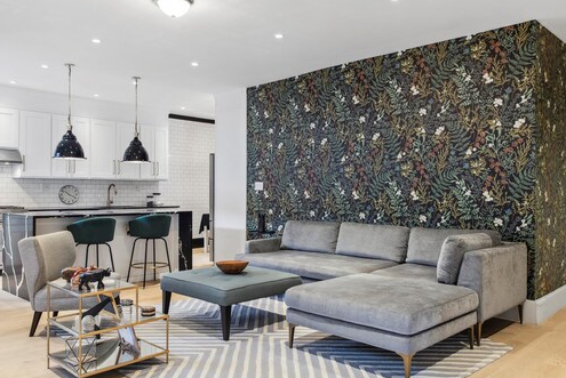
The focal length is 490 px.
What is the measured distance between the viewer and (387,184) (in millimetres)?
5355

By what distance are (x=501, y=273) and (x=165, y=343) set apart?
2.66m

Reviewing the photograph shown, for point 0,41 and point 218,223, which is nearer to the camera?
point 0,41

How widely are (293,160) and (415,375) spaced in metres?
3.69

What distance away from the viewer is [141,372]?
9.88 ft

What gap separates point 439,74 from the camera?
4941 mm

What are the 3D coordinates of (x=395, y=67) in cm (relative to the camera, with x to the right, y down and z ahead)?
(120, -130, 529)

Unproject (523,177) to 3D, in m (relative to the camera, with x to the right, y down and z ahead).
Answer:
(2.10, -0.10, 4.36)

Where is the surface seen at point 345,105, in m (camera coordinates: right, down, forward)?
(0.73, -0.98, 5.76)

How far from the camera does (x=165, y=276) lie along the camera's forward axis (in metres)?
4.22

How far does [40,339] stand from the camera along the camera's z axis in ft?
12.1

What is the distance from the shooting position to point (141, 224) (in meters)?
5.77

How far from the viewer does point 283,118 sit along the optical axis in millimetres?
6506

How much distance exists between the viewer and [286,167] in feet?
21.1

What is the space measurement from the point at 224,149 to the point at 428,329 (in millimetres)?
4904

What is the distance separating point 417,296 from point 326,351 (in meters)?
0.80

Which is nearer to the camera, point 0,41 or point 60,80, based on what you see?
point 0,41

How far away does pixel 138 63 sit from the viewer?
5752mm

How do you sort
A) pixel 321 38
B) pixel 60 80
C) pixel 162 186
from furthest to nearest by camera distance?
1. pixel 162 186
2. pixel 60 80
3. pixel 321 38

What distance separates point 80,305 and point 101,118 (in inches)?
234

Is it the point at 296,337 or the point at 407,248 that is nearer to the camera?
the point at 296,337

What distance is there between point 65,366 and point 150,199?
6262mm

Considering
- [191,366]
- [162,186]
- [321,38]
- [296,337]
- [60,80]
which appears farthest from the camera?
[162,186]
